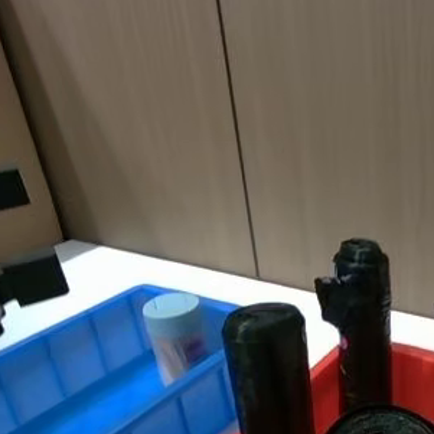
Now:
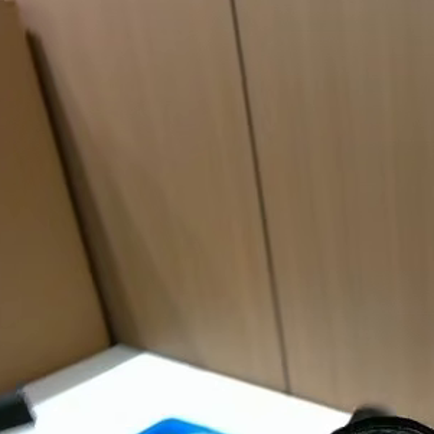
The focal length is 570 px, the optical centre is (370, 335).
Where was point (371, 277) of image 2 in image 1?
[344, 146]
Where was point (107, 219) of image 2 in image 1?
[55, 98]
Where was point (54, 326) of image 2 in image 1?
[2, 215]
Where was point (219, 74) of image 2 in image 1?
out of view
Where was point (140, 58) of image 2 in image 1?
out of view
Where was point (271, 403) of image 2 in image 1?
[240, 286]
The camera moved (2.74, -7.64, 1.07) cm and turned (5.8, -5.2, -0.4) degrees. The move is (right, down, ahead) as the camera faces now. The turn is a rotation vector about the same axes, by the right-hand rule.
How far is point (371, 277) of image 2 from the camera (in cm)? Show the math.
Same point in image 1: (344, 146)
Lens distortion: small
Without the rotation = (344, 146) rotated by (-5.8, 5.2, 0.4) degrees = (397, 208)
Parallax in y = 208 - 277 = -69 px
Pixels from centre = 208 - 335 = -127 px
Depth = (focal length * move down - pixels from centre * move ahead) / parallax = (570 * (-7.64) - (-127) * 1.07) / (-69) = (-4354.8 - (-135.89)) / (-69) = -4218.91 / (-69) = 61.1 cm
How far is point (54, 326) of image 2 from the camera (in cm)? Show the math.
Same point in image 1: (2, 215)
Lens distortion: too large to triangulate
Depth: about 84.2 cm
